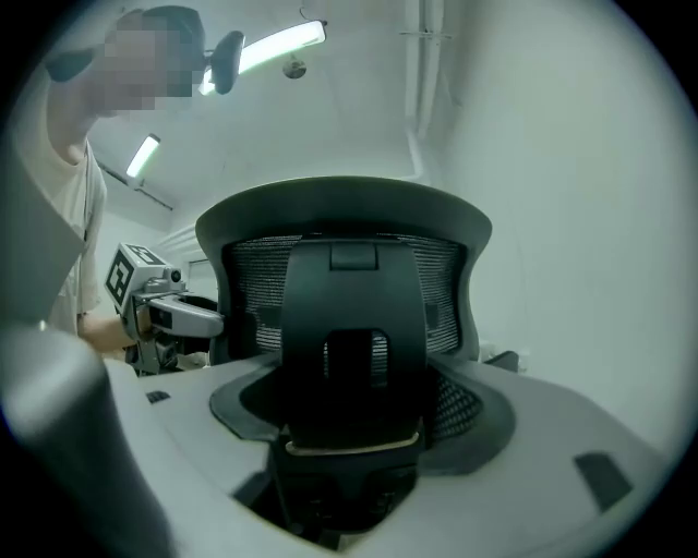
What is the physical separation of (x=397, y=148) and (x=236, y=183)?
2.330 meters

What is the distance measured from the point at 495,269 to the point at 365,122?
2.163m

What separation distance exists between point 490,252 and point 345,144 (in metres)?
2.033

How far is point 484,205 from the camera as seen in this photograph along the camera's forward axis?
0.976 m

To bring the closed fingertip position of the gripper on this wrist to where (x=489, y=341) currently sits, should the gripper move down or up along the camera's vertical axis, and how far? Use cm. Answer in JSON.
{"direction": "down", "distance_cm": 45.0}

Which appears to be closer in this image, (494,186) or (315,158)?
(494,186)

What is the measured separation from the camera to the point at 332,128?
66.36 inches

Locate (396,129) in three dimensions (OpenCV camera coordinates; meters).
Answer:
(0.573, -1.845, 1.644)

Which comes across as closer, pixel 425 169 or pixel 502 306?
pixel 502 306

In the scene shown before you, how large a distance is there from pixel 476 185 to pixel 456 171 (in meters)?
0.388

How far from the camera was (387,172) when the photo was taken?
1778mm

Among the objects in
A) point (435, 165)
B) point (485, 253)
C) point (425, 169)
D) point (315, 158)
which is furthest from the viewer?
point (315, 158)

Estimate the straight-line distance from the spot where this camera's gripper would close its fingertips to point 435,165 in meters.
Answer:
2.238

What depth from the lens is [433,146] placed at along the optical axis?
1547mm

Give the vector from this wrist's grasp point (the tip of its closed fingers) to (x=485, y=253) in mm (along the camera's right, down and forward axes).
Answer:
(1026, -211, 930)

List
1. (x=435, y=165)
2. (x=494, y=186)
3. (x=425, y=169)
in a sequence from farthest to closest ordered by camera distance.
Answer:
(x=435, y=165), (x=425, y=169), (x=494, y=186)

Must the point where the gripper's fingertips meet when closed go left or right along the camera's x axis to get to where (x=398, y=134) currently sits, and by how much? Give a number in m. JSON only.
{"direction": "right", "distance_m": 0.611}

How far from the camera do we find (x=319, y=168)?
1.925m

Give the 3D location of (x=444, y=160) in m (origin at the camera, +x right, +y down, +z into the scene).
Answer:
(1.037, -1.266, 1.471)

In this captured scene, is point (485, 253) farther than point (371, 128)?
No

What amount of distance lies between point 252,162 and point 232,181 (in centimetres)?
42.8

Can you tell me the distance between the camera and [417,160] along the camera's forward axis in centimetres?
120.4

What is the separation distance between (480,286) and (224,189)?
3.393 metres

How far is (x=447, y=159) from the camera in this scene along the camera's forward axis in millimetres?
1394

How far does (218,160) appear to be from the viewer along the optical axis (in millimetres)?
1673

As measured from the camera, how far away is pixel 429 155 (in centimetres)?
158.9

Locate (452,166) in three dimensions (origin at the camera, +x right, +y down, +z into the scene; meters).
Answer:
(1.029, -1.106, 1.345)
